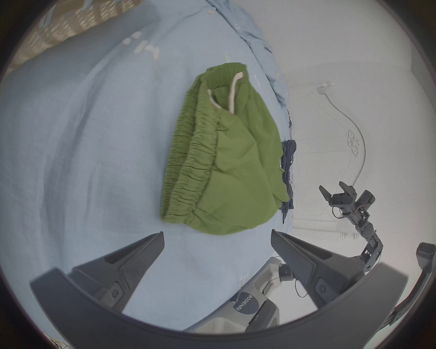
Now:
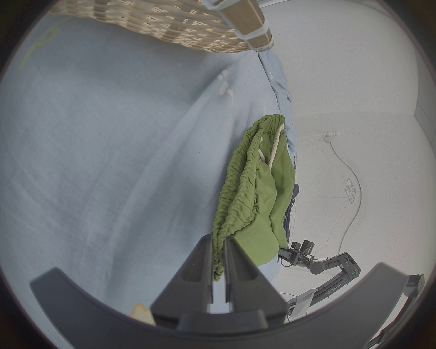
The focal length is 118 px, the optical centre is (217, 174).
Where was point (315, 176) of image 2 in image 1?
[313, 130]
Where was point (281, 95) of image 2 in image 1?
[255, 45]
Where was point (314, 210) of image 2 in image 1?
[316, 166]
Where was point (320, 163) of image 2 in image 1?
[317, 116]
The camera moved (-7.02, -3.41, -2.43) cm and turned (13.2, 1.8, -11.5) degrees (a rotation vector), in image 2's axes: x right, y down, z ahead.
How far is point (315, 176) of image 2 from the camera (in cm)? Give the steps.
Same point in image 1: (313, 130)
Lens distortion: too large to triangulate
Depth ≈ 90.8 cm
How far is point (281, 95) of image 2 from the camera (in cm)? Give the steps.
Same point in image 1: (255, 45)
Lens distortion: too large to triangulate
Depth ≈ 51.2 cm
